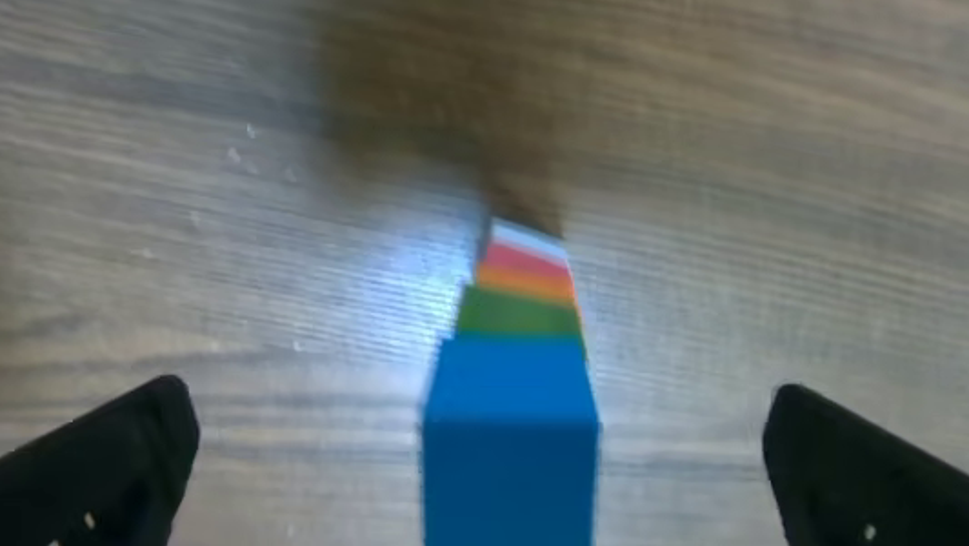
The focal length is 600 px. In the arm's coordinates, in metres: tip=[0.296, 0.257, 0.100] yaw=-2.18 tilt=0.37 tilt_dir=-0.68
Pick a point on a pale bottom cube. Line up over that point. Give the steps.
Pale bottom cube: pixel (531, 239)
Where the gripper would land: (496, 252)
Error right in the image ~ 0.012 m
Error up in the image ~ 0.001 m
Image right, in the arm's axes = (cos(yaw), sin(yaw)) = (cos(-2.18), sin(-2.18)) = (-0.572, -0.820)
Image up, in the arm's axes = (-sin(yaw), cos(yaw)) = (0.820, -0.572)
Move = error right * image right + error up * image up = 0.012 * (-0.572, -0.820) + 0.001 * (0.820, -0.572) = (-0.006, -0.010) m
Target = tip + move = (0.296, 0.257) + (-0.006, -0.010) = (0.290, 0.247) m
Length of the move = sqrt((-0.006)**2 + (-0.010)**2) = 0.012 m
Lined up before the move (within 0.02 m)? 0.012 < 0.02, so yes
